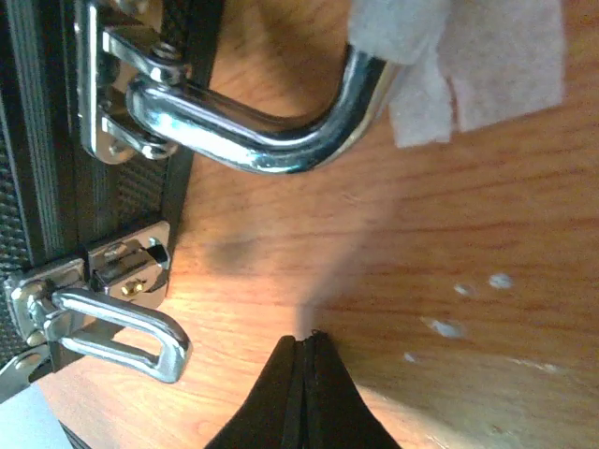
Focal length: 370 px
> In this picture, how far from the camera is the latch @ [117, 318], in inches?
The camera is 3.3 in from the latch @ [117, 318].
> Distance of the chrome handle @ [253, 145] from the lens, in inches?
Somewhere near 2.3 in.
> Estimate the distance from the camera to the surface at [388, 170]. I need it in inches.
It's about 2.6 in away.
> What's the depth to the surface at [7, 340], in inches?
About 3.5 in.
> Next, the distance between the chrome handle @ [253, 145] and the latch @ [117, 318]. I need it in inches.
That's roughly 2.1 in.
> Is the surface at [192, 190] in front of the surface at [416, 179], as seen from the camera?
no
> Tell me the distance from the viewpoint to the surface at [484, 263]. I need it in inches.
Estimated at 2.4 in.
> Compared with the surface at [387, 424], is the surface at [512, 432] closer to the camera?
yes
